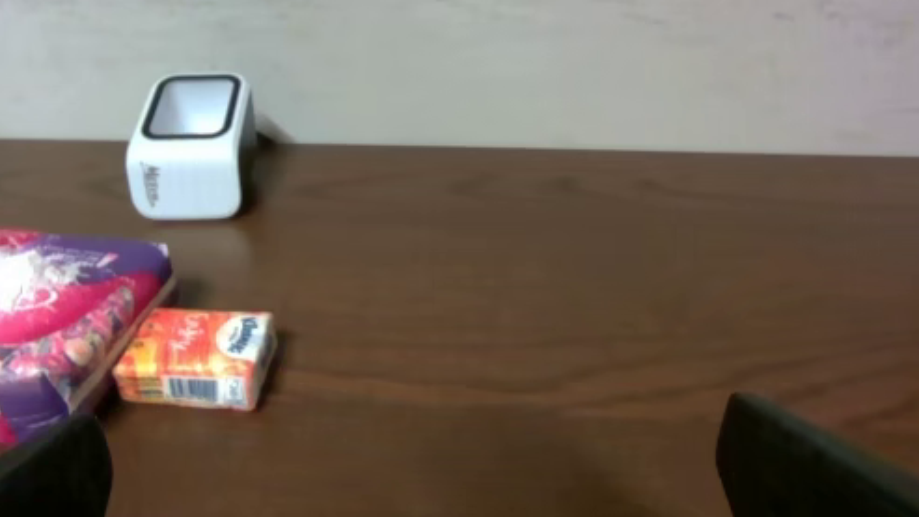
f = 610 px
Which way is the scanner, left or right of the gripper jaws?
left

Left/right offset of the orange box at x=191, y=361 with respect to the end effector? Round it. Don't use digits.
left: eleven centimetres

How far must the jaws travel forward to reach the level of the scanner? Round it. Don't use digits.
thirty-eight centimetres

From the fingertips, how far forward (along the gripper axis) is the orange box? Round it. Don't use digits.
eighteen centimetres

